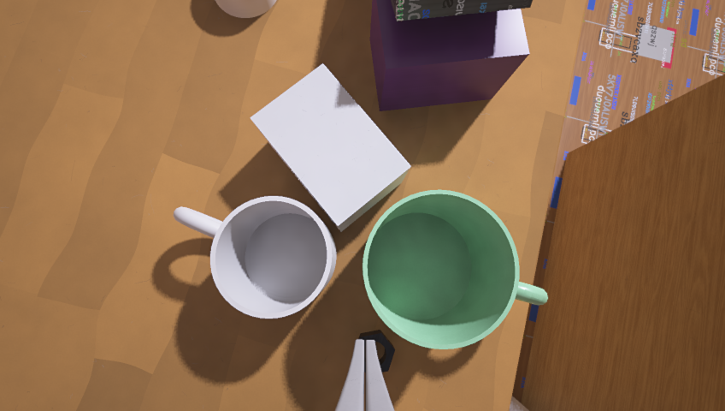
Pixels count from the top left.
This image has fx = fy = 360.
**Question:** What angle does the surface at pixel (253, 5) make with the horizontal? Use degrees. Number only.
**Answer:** 90

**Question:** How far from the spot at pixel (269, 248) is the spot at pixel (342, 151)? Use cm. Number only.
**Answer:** 9.5

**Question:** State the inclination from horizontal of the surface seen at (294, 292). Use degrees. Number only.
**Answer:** 0

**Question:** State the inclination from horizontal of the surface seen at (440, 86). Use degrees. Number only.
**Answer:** 90

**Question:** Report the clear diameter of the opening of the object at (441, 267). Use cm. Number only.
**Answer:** 8.1

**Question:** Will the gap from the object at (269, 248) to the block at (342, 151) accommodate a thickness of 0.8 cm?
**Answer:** no

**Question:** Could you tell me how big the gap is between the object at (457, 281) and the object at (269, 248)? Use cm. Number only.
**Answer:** 1.9

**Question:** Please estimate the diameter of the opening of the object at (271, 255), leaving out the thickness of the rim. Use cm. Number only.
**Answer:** 6.6

